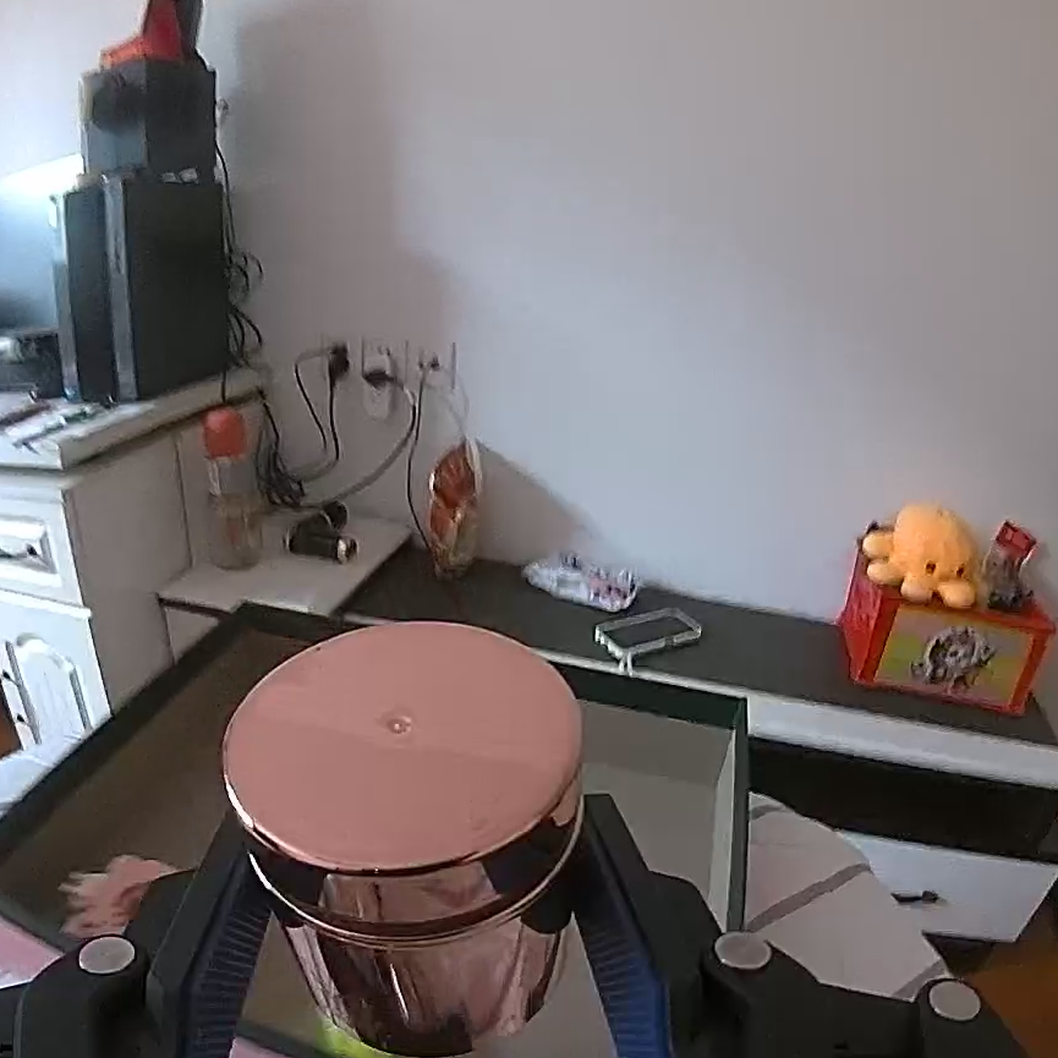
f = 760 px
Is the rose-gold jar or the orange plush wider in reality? the orange plush
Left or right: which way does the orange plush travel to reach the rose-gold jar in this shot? left
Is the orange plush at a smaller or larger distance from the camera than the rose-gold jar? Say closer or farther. farther
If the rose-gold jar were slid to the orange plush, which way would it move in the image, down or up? up
